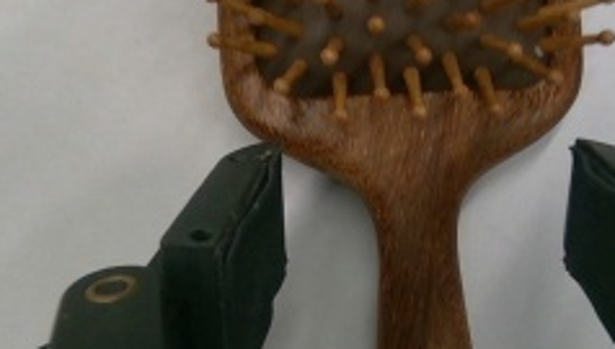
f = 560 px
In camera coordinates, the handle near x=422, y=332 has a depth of 11.1 cm.
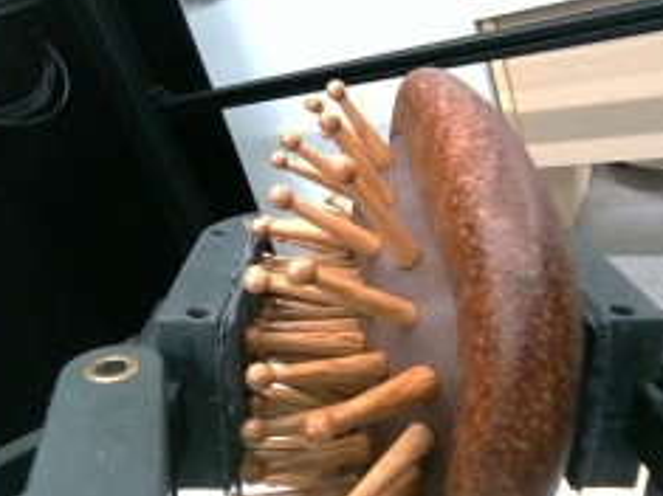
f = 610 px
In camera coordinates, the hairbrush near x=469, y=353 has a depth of 7.0 cm.
